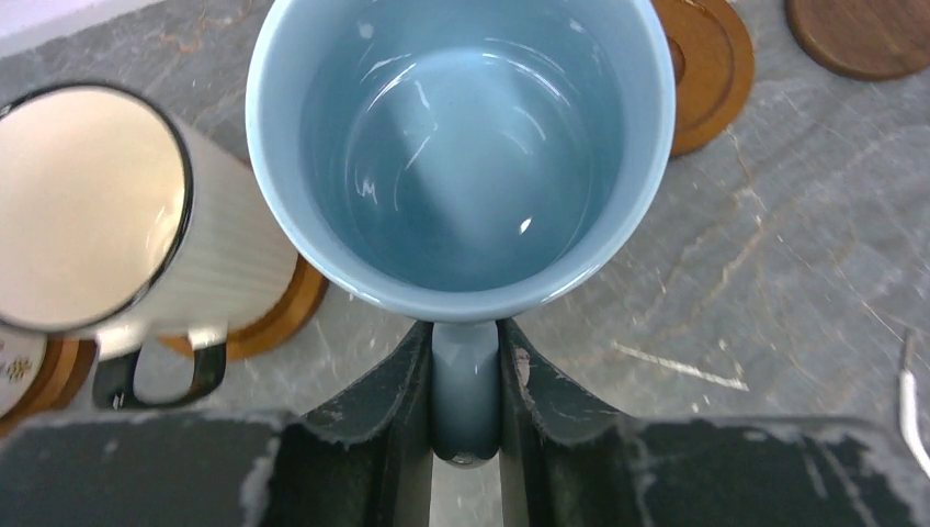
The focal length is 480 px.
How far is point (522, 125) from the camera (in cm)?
13.7
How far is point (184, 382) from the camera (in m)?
0.250
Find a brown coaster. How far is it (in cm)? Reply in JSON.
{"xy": [863, 37], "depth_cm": 25.5}
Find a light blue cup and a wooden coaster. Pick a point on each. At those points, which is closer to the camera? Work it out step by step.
Light blue cup: at (460, 121), depth: about 13.8 cm
Wooden coaster: at (250, 340), depth: about 24.0 cm
Comparison: 13.8 < 24.0
Answer: light blue cup
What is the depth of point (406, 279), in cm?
13.4
